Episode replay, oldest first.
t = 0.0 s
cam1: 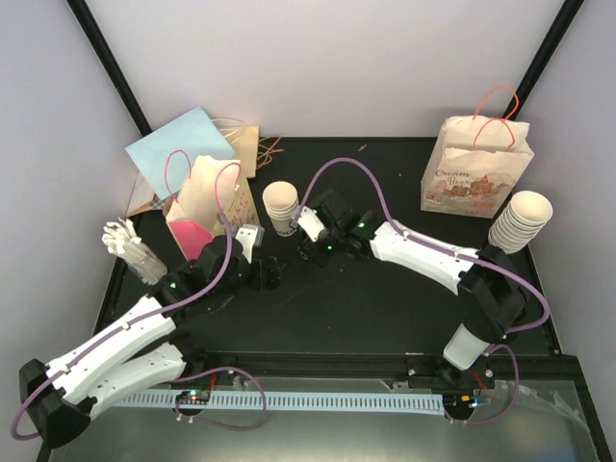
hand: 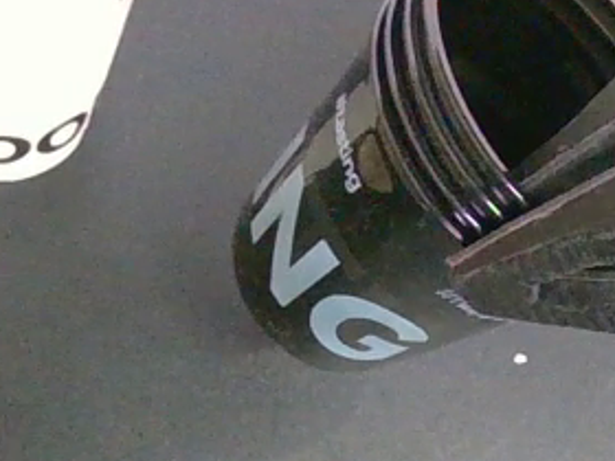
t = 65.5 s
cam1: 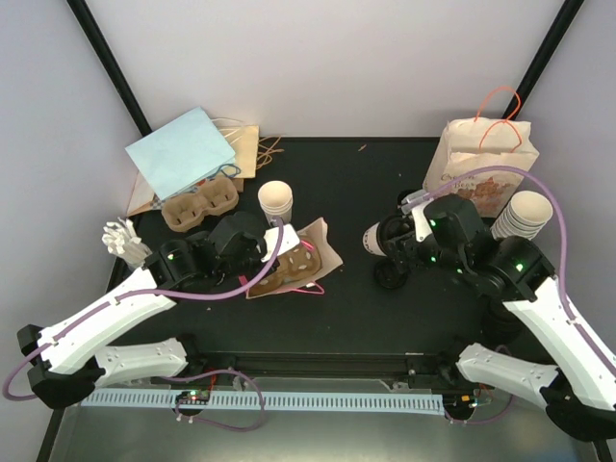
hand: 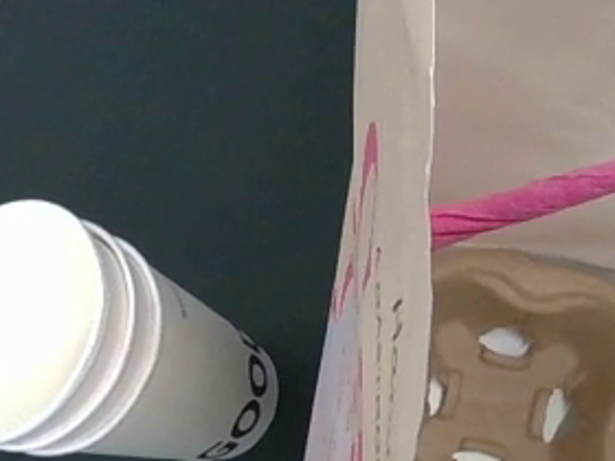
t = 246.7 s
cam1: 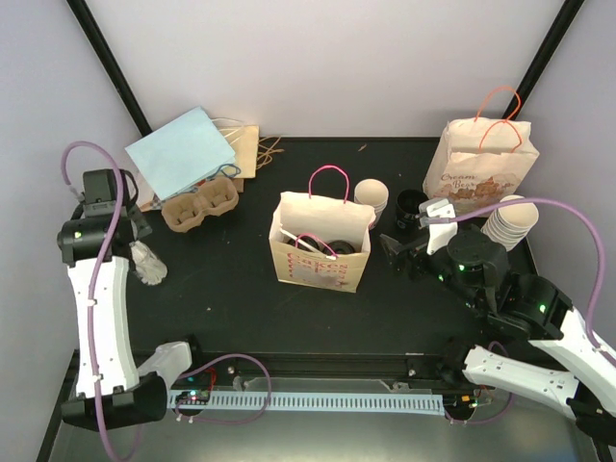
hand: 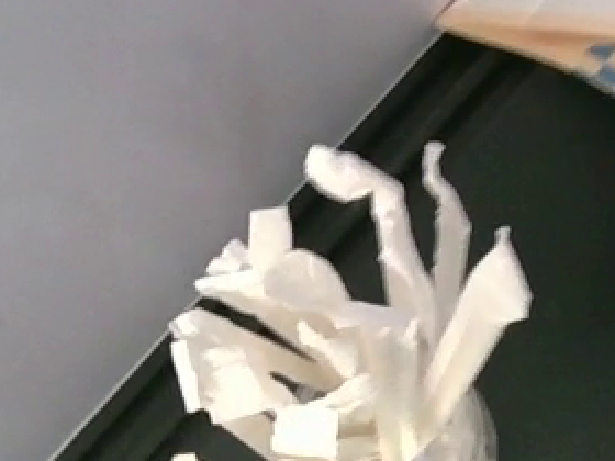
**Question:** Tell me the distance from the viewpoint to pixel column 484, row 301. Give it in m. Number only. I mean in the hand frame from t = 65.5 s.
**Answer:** 0.301

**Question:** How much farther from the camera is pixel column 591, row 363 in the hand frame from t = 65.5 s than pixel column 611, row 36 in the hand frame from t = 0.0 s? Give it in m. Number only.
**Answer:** 0.083

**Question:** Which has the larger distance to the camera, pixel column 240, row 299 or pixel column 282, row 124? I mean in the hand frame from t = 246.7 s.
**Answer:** pixel column 282, row 124

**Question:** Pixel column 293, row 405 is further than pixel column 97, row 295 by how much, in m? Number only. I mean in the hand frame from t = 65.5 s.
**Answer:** 0.108

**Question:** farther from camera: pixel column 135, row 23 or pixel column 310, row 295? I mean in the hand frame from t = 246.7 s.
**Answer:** pixel column 135, row 23

